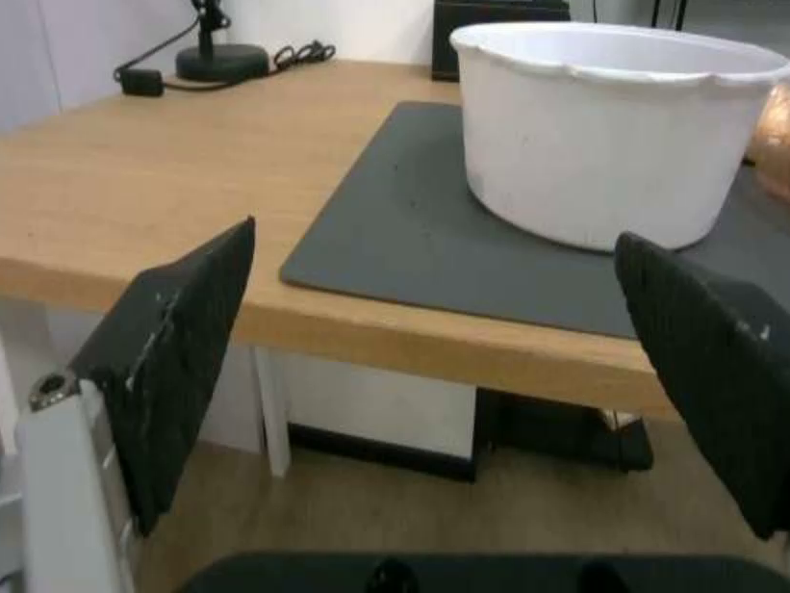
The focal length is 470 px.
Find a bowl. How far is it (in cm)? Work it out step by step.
Position in the image: (610, 131)
Edge pixels: (463, 125), (745, 149)
Apparent span = √((745 - 463)² + (149 - 125)²) = 283 px
True span ≈ 18.2 cm
Distance = focal length · true span / apparent span = 470 · 18.2 / 283 = 30.2 cm
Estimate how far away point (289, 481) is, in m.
1.169
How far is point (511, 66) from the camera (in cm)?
28.8
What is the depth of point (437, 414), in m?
1.147
